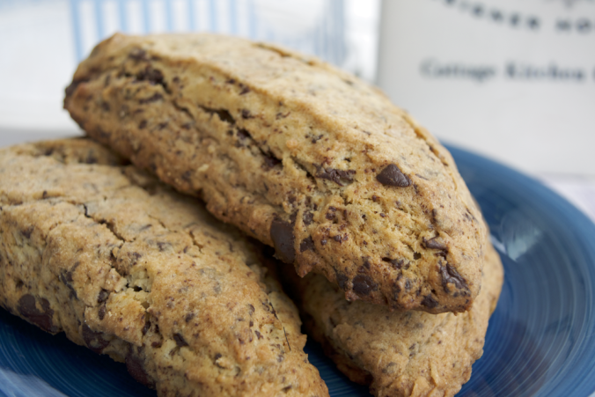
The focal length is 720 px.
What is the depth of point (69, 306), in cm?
15.6
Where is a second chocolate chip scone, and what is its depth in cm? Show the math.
Position in the image: (293, 161)
Edge pixels: (92, 52), (480, 263)
Apparent size = √((480 − 92)² + (263 − 52)²) = 442 px
Actual size ≈ 9.8 cm
Distance from the camera = focal length × actual size / apparent size = 720 × 9.8 / 442 = 16.0 cm
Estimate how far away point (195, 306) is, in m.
0.147
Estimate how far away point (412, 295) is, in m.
0.144
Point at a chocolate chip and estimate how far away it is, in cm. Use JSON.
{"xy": [282, 240], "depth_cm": 15.4}
